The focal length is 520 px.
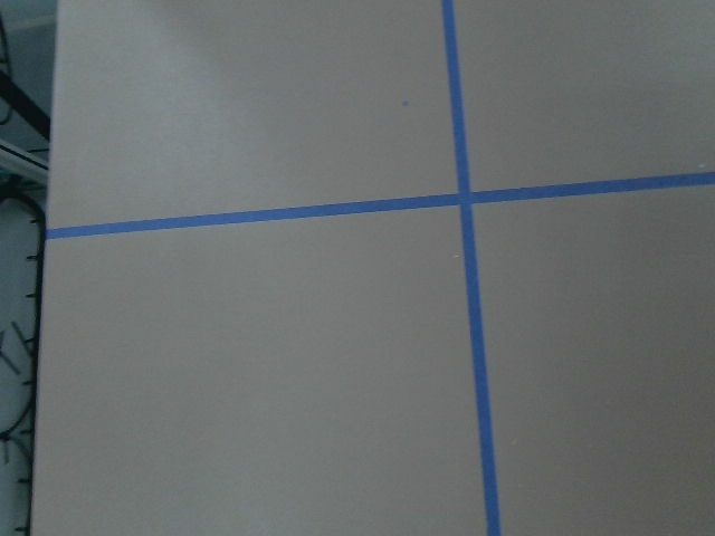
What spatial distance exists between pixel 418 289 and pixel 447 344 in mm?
50

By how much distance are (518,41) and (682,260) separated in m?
0.225

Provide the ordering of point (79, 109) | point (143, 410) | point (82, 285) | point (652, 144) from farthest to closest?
point (79, 109) → point (82, 285) → point (143, 410) → point (652, 144)

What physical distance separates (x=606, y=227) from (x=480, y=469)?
0.213 metres

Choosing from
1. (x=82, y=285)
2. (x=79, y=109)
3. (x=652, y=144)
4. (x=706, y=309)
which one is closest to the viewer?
(x=706, y=309)

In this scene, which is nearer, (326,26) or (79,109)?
(326,26)

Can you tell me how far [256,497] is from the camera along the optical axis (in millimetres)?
427

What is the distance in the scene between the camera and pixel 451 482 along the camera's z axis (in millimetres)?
400

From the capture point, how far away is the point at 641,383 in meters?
0.386

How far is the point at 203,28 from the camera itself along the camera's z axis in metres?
0.510

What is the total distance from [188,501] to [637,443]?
0.360 metres

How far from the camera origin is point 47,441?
469 mm

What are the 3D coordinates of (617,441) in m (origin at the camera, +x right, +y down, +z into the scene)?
(0.192, 0.127, 0.383)

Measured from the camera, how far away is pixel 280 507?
0.422 metres

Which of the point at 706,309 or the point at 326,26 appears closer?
the point at 706,309

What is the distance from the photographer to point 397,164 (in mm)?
449

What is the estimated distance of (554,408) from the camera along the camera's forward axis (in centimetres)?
39.4

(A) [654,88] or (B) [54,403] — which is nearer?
(A) [654,88]

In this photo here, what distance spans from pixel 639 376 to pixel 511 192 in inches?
6.74

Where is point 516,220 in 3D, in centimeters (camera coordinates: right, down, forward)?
(12.9, -4.0, 42.2)

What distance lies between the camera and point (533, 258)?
0.415 meters

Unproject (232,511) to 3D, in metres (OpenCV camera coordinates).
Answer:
(-0.103, 0.201, 0.429)

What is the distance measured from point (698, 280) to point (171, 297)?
1.422 feet
